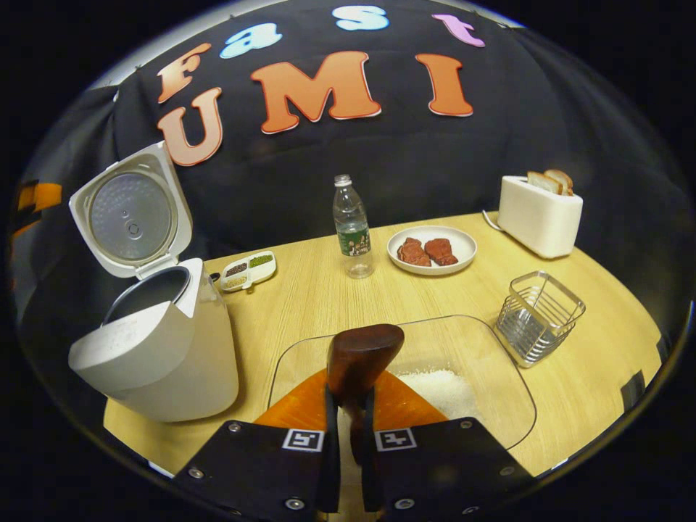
Quick one: depth of the surface at (183, 128)?
1) 0.224 meters 2) 0.543 meters 3) 0.349 meters 4) 0.144 meters
Answer: 2
What's the depth of the surface at (529, 333) in this frame?
1) 0.502 meters 2) 0.331 meters 3) 0.219 meters
Answer: 3
If I'm looking through this camera, how far away is the surface at (186, 134)?
1) 0.386 meters 2) 0.559 meters
Answer: 2
How far away does the surface at (162, 272) sit from the point where this was shot?
1) 0.227 meters 2) 0.331 meters
Answer: 2
Which is nearer in depth, the surface at (369, 309) or the surface at (428, 177)?
1) the surface at (369, 309) 2) the surface at (428, 177)
Answer: 1
What is the Euclidean distance between the surface at (369, 309) and the surface at (162, 272)?
1) 0.393 meters 2) 0.208 meters 3) 0.110 meters 4) 0.058 meters
Answer: 1
How much distance separates the camera from the surface at (250, 188)?
1) 0.702 meters 2) 1.424 meters 3) 0.170 meters 4) 0.346 meters
Answer: 1
